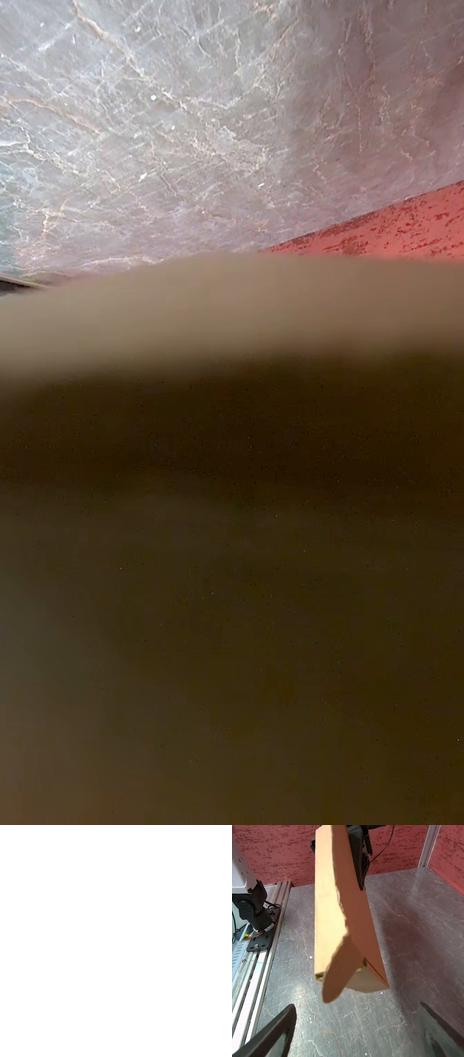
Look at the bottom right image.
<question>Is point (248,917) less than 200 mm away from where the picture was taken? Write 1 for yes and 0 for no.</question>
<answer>0</answer>
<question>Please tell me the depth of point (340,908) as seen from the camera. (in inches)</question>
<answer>2.4 in</answer>
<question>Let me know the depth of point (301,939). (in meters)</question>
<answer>0.438 m</answer>
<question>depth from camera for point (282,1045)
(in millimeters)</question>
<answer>85 mm</answer>
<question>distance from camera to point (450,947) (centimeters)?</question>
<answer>36.4 cm</answer>
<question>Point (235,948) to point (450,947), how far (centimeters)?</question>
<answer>66.2 cm</answer>
